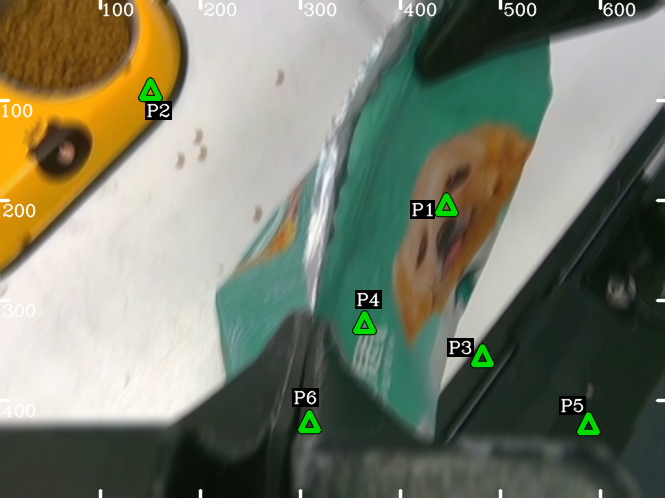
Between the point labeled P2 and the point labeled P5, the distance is 0.506 m.
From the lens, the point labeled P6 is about 0.080 m away.
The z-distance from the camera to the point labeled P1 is 0.248 m.
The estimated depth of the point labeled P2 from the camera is 0.506 m.
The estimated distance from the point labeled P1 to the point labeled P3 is 0.310 m.
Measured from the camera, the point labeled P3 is 0.519 m away.
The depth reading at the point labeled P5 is 0.510 m.
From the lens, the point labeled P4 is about 0.188 m away.
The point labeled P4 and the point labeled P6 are 0.110 m apart.
